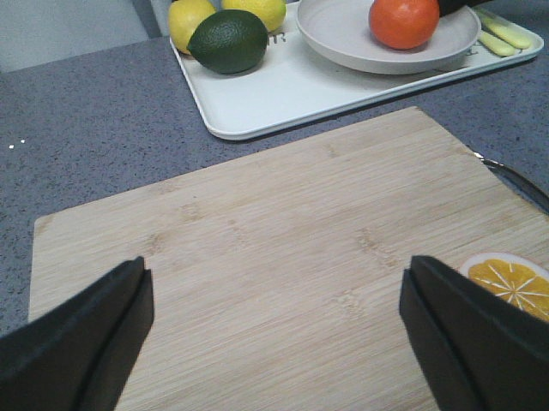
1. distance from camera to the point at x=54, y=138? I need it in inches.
16.6 inches
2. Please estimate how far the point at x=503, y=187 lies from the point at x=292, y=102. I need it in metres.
0.211 metres
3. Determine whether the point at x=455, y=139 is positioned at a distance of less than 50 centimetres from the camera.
Yes
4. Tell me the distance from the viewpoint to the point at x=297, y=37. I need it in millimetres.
543 millimetres
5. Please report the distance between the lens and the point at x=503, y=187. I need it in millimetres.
305 millimetres
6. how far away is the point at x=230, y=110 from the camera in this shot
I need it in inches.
16.9 inches
